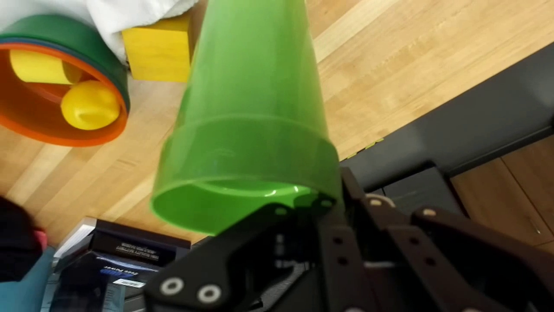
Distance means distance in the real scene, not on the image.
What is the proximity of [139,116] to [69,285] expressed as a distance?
452mm

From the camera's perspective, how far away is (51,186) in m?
0.470

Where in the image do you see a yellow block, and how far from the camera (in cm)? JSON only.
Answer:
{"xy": [158, 54], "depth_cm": 26.7}

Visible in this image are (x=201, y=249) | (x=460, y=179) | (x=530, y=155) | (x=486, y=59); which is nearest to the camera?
(x=201, y=249)

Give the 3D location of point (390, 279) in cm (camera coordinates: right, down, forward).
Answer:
(3.2, 3.5, 9.0)

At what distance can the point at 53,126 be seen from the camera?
322 millimetres

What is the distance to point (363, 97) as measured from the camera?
0.405 meters

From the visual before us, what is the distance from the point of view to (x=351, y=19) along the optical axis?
0.319m

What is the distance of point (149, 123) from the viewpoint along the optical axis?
396 mm

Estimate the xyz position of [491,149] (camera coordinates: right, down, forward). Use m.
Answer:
(1.516, -0.048, 2.244)

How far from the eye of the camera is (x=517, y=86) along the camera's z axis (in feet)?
5.856

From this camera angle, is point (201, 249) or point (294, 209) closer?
point (201, 249)

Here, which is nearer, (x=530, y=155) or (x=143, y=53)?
(x=143, y=53)

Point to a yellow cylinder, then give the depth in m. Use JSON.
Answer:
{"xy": [41, 67], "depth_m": 0.252}

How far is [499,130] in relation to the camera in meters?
2.085

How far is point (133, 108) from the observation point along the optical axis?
14.75 inches

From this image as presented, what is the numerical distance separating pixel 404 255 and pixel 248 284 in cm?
5.0

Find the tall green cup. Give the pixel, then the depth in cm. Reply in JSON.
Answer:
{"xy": [251, 108], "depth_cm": 12.5}

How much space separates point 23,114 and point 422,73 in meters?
0.431

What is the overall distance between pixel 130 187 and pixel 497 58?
0.528 metres

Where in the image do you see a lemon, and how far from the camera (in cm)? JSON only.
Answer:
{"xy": [90, 105], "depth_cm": 28.7}
